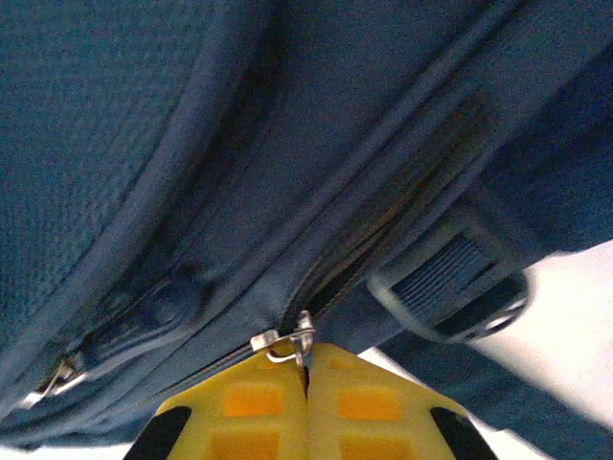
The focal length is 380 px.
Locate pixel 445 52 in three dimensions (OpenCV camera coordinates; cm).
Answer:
(2.8, -3.5, 7.3)

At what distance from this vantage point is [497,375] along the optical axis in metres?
0.151

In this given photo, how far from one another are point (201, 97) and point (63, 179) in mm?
36

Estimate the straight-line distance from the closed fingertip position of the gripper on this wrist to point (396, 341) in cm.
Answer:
7.0

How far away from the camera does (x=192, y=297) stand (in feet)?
0.289

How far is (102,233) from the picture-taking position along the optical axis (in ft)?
0.263

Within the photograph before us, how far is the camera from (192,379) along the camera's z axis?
10.5 centimetres

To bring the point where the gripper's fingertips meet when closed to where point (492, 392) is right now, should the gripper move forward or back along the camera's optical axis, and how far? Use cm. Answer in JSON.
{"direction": "forward", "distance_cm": 5.8}

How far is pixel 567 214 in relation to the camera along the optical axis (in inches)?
3.84

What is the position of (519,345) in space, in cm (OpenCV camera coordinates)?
(8.5, 4.5, 14.7)

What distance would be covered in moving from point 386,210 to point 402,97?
0.081 ft

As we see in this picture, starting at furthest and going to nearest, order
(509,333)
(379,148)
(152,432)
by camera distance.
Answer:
(509,333)
(379,148)
(152,432)

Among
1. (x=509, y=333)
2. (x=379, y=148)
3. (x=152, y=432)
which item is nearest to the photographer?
(x=152, y=432)

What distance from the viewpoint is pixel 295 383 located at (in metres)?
0.071

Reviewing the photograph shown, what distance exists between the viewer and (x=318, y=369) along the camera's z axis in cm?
7.7

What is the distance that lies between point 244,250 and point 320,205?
2.0 centimetres

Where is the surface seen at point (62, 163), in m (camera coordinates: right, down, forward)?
(-0.050, -0.014, 0.077)

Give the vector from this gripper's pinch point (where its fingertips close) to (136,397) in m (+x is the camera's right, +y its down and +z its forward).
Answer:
(-0.051, 0.016, 0.016)

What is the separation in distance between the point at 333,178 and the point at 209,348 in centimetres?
5.5

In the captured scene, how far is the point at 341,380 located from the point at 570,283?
0.113 metres

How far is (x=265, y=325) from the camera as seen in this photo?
0.091m

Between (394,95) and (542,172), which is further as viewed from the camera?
(542,172)

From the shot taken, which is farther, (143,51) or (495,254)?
(495,254)

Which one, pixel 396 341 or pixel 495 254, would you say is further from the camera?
pixel 396 341

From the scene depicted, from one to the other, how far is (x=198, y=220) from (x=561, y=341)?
0.144 meters

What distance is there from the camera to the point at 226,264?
8.7 cm

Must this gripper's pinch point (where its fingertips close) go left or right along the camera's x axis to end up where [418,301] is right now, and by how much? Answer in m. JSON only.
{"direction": "right", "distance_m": 0.029}
